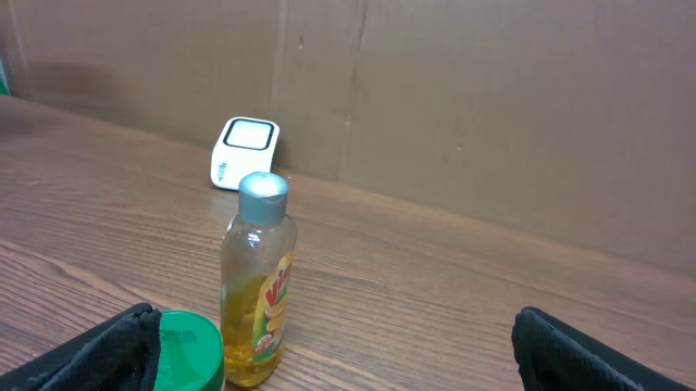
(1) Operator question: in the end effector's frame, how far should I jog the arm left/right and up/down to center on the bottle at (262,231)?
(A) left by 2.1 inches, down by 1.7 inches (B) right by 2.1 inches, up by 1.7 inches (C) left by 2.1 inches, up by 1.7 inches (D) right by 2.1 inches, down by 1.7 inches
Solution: A
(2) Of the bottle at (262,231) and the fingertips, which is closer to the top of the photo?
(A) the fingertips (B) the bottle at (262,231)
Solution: B
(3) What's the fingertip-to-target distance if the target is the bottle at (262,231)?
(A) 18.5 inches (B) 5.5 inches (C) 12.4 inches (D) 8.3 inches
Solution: B
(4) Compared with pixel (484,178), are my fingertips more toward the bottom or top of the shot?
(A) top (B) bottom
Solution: B
